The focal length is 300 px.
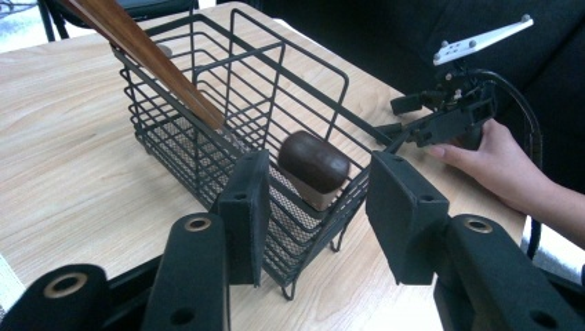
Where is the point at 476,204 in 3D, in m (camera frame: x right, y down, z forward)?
(0.217, 0.046, 0.351)

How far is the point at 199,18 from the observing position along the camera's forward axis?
0.253 m

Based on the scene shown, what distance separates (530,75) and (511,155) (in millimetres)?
863

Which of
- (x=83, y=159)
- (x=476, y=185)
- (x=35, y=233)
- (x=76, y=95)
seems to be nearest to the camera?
(x=35, y=233)

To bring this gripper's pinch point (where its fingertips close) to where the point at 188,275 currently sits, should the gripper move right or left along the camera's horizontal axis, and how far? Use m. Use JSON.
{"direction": "left", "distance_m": 0.029}

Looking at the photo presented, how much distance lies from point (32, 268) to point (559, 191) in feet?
1.584

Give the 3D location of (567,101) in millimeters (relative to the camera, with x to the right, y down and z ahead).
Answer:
(856, -201, 925)

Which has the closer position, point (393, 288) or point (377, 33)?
point (393, 288)

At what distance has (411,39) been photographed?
3.797 ft

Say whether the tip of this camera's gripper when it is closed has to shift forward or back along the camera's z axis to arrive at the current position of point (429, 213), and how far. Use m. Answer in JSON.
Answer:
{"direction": "back", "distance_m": 0.039}

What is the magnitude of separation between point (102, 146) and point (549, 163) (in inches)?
51.49

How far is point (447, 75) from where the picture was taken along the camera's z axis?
30.6 cm

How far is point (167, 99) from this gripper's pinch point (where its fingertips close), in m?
0.129

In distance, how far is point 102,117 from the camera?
0.327m

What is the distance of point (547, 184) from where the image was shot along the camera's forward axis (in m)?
0.316

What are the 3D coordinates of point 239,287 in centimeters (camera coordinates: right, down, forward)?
(-4.3, 9.7, 23.8)

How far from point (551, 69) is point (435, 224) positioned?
1.178 metres

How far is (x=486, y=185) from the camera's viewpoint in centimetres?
34.3

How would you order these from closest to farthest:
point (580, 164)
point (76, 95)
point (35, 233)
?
point (35, 233) → point (76, 95) → point (580, 164)

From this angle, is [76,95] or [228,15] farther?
[228,15]

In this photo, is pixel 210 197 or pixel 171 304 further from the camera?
pixel 210 197

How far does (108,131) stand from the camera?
315 millimetres

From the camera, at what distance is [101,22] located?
106mm

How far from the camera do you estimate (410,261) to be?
0.080m

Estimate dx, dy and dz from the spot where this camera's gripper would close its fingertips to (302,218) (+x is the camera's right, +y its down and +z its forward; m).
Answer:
(0.000, 0.044, 0.176)

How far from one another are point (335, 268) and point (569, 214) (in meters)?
0.253

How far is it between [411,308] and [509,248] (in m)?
0.227
